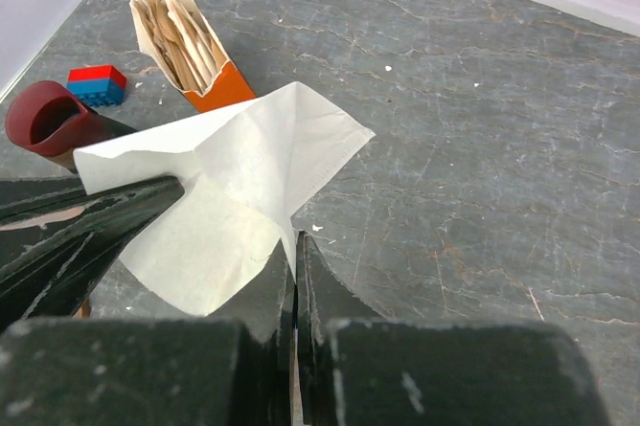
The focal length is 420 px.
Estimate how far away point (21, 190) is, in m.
0.117
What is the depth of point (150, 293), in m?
0.459
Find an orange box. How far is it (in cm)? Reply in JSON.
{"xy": [228, 91], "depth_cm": 39.2}
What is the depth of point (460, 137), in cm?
43.6
